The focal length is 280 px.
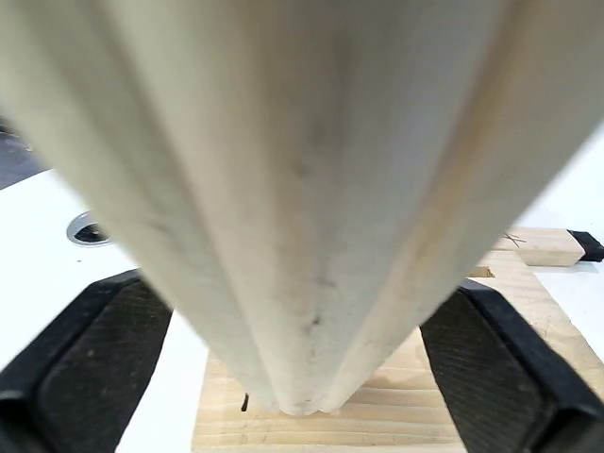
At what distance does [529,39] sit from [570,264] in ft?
1.080

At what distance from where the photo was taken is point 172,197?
4.0 cm

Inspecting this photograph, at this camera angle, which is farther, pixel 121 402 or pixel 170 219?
pixel 121 402

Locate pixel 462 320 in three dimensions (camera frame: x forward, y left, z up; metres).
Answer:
(0.067, -0.037, -0.017)

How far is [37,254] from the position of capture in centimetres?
24.4

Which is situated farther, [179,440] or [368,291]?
[179,440]

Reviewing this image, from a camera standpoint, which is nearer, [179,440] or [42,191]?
[179,440]

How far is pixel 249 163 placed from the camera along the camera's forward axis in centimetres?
3.7

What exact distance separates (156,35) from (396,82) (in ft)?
0.089

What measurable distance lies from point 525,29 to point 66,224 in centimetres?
34.6

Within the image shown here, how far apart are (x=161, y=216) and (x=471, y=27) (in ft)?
0.145

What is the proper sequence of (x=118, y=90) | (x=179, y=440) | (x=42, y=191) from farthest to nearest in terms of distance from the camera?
(x=42, y=191) → (x=179, y=440) → (x=118, y=90)

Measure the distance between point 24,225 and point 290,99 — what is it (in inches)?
13.79

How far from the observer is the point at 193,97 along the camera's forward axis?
1.33 inches

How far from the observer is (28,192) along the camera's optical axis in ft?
0.997

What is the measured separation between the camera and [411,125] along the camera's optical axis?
0.115 feet

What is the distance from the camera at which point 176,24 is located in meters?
0.031

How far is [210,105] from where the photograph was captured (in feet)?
0.112

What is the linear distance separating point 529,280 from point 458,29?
22.3 cm

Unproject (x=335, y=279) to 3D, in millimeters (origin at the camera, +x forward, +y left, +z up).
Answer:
(48, -6, -5)

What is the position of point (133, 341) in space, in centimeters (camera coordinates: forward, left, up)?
(6.8, 4.0, -2.2)

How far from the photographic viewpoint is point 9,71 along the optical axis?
0.033 meters

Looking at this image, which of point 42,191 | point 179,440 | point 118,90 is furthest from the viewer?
point 42,191
